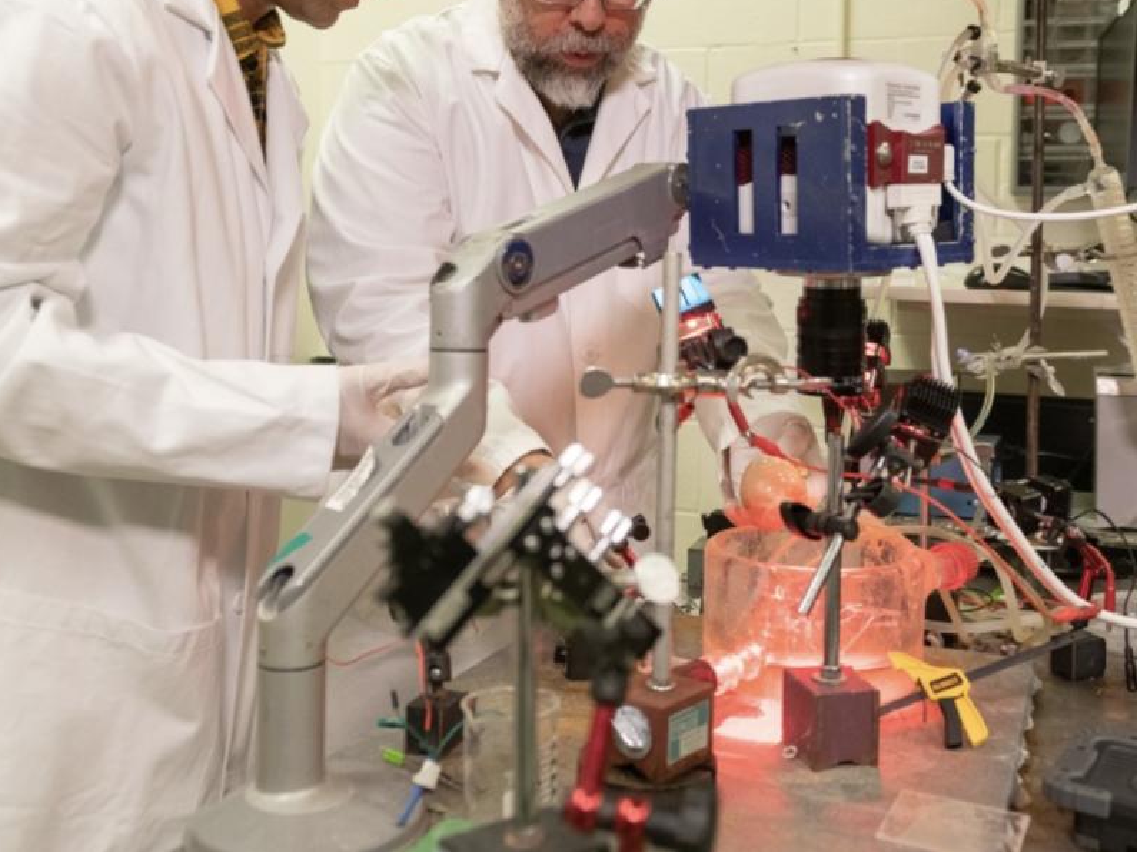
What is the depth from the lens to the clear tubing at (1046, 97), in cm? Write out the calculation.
Edge pixels: (990, 74), (1106, 164)
True size across the line of sight ≈ 16.7 cm
Apparent size = √((1106 - 990)² + (164 - 74)²) = 147 px
Focal length ≈ 1240 px
Depth = focal length × true size / apparent size = 1240 × 16.7 / 147 = 140.9 cm
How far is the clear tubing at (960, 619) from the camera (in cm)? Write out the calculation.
Edge pixels: (895, 526), (1049, 628)
True size across the line of sight ≈ 17.7 cm
Apparent size = √((1049 - 895)² + (628 - 526)²) = 185 px
Depth = focal length × true size / apparent size = 1240 × 17.7 / 185 = 118.6 cm
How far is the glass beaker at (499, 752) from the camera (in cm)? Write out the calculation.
Edge pixels: (507, 684), (507, 817)
True size across the line of sight ≈ 8.6 cm
Apparent size = 817 - 684 = 133 px
Depth = focal length × true size / apparent size = 1240 × 8.6 / 133 = 80.2 cm
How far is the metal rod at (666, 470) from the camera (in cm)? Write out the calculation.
Edge pixels: (672, 249), (661, 688)
True size across the line of sight ≈ 31.4 cm
Apparent size = √((672 - 661)² + (688 - 249)²) = 439 px
Depth = focal length × true size / apparent size = 1240 × 31.4 / 439 = 88.7 cm
